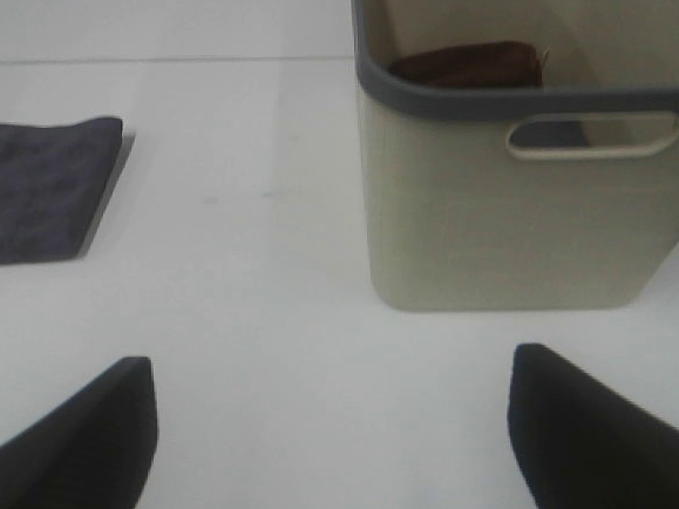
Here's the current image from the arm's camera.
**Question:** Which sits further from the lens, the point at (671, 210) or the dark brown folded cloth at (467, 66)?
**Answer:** dark brown folded cloth at (467, 66)

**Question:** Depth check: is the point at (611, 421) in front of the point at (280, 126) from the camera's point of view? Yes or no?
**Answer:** yes

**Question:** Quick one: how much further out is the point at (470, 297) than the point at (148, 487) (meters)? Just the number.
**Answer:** 0.07

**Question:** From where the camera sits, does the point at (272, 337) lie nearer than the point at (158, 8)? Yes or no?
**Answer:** yes

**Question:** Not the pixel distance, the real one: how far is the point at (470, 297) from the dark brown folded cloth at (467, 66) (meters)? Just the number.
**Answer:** 0.31

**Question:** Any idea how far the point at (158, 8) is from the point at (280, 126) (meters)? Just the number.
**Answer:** 0.32

